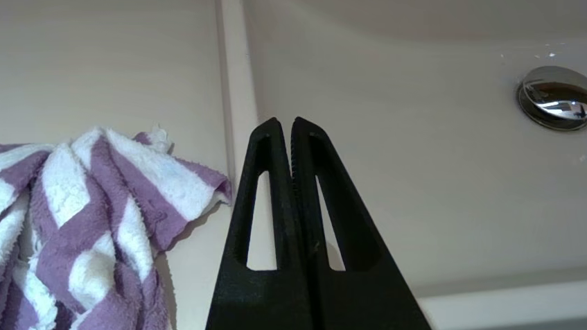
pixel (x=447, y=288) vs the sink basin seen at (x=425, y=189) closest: Pixel (x=447, y=288)
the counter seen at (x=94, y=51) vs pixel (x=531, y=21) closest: The counter seen at (x=94, y=51)
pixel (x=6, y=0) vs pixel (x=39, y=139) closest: Pixel (x=39, y=139)
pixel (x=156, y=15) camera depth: 39.5 cm
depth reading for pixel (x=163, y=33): 38.2 cm
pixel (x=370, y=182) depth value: 35.6 cm
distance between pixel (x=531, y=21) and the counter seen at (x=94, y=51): 41.7 cm
